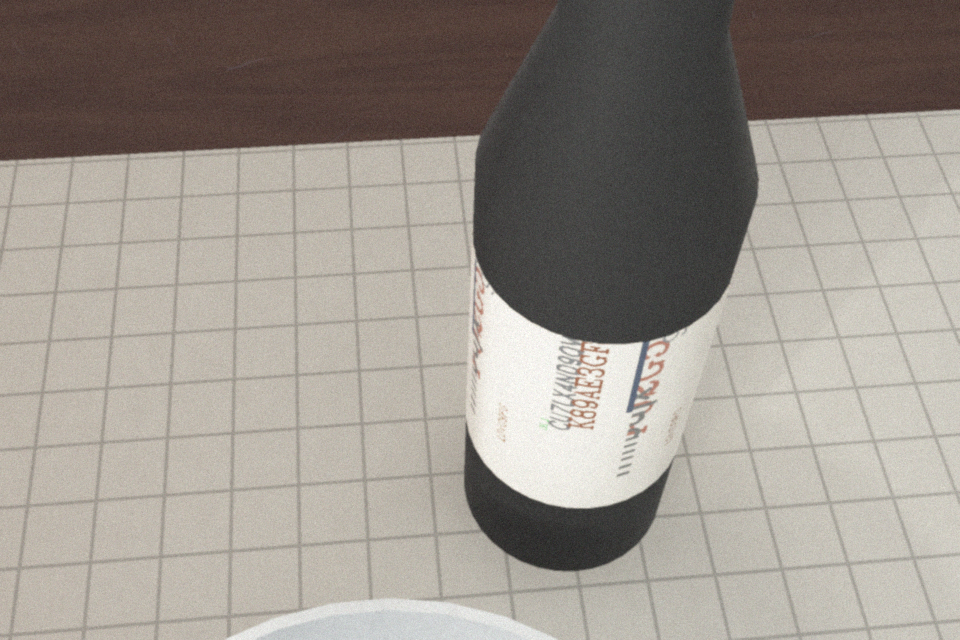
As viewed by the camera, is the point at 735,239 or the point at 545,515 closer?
the point at 735,239

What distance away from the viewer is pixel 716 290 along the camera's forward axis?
0.838ft

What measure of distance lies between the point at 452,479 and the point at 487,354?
3.58 inches

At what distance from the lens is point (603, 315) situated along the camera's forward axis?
9.72 inches

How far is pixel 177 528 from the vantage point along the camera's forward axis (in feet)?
1.157

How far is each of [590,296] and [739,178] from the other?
37 mm

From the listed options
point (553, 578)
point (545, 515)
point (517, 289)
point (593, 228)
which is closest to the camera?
point (593, 228)

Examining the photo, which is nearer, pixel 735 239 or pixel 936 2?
pixel 735 239

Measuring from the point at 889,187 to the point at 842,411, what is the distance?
10.3 centimetres

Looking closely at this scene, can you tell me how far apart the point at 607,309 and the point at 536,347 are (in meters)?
0.024

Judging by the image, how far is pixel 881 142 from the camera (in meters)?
0.454

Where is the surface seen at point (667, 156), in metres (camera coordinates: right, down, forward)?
(0.035, -0.030, 0.222)

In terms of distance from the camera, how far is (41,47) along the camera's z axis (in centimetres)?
69.9

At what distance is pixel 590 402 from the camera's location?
0.274 metres

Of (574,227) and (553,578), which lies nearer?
(574,227)

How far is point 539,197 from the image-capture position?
0.234 meters

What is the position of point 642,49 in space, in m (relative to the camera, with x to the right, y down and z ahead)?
(0.028, -0.047, 0.208)

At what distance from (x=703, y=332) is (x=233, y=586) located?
15.9 cm

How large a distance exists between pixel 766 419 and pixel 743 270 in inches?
2.37

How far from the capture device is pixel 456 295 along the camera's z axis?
0.406 meters

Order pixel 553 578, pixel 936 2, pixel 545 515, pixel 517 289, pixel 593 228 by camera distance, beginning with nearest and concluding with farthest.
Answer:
pixel 593 228 → pixel 517 289 → pixel 545 515 → pixel 553 578 → pixel 936 2

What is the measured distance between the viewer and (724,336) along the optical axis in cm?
39.9

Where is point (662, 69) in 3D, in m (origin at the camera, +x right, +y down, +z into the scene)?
(0.032, -0.044, 0.212)
